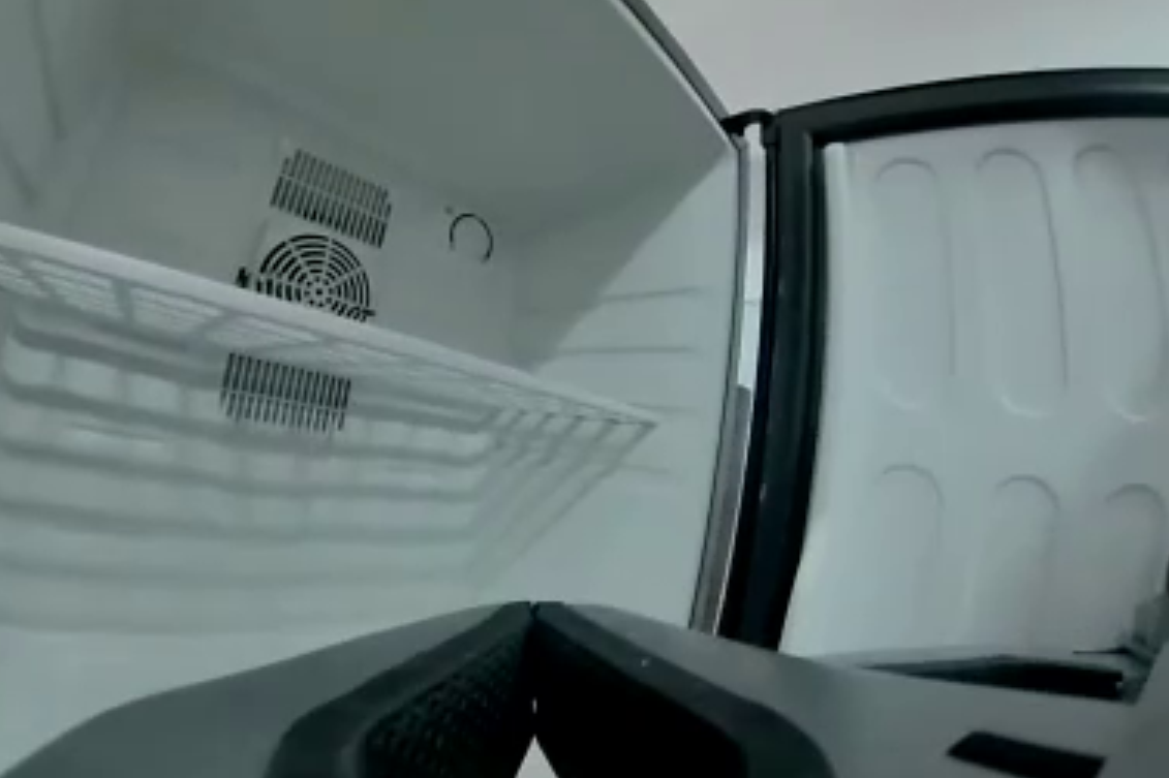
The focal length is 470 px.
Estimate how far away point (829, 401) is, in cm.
28.7
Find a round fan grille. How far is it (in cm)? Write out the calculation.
Position in the image: (311, 271)
Endpoints: (264, 257), (366, 284)
Size in pixels = √((366 - 264)² + (284 - 257)²) = 106 px
Physical size ≈ 8.4 cm
Distance = focal length × physical size / size in pixels = 470 × 8.4 / 106 = 37.2 cm
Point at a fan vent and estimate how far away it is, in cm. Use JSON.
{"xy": [317, 187], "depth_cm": 35.2}
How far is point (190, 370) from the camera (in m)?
0.29
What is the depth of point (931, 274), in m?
0.26
